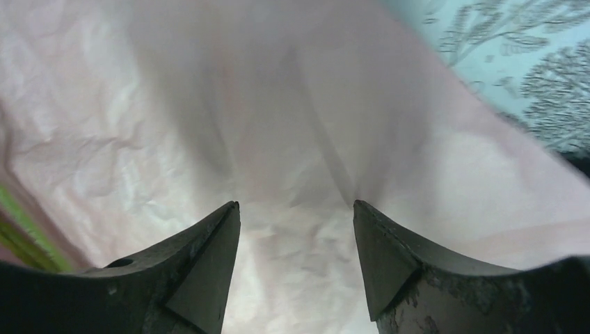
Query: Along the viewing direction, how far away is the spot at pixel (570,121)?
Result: 13.2 cm
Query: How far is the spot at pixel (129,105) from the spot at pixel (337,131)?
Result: 10.5 cm
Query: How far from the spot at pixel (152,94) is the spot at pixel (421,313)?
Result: 14.6 cm
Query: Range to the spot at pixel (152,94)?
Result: 14.8 cm
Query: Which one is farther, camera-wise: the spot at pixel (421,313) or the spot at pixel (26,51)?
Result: the spot at pixel (26,51)
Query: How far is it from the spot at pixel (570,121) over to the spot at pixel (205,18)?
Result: 16.8 cm
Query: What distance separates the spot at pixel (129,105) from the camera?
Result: 15.1 cm
